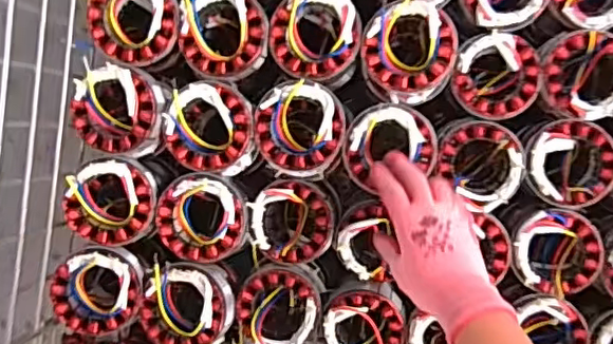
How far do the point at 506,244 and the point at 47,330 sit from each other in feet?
1.518

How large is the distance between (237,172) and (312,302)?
153mm

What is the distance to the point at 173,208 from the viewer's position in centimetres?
61.9

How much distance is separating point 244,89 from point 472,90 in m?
0.234

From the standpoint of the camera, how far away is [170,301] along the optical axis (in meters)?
0.613

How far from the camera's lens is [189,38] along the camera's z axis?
60.8 cm

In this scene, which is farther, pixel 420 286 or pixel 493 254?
pixel 493 254

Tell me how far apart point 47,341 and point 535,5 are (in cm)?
58.2

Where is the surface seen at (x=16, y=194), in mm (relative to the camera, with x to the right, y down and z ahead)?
(-244, 19, 532)

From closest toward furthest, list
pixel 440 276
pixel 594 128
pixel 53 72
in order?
pixel 440 276 → pixel 53 72 → pixel 594 128

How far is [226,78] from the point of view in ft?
2.021

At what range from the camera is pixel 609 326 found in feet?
2.062

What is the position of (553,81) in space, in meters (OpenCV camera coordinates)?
(0.245, -0.090, 0.629)

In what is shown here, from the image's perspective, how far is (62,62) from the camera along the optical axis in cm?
57.8

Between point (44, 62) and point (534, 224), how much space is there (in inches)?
19.02

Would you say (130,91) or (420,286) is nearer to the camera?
(420,286)

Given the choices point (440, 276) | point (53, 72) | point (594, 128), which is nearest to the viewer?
point (440, 276)

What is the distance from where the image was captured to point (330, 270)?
0.729 meters

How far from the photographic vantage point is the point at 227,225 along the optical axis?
608 mm

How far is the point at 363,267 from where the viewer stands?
0.649 meters

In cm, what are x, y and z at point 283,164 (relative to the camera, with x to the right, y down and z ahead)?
(-2.2, -0.8, 61.0)

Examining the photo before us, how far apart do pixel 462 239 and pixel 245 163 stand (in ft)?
0.779

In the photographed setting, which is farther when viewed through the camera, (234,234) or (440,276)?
(234,234)
